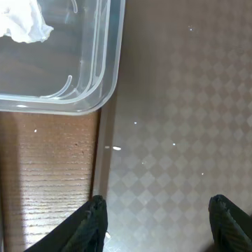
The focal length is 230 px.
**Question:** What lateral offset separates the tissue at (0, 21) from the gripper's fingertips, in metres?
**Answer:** Left 0.093 metres.

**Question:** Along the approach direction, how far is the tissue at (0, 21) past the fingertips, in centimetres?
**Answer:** 7.8 centimetres.

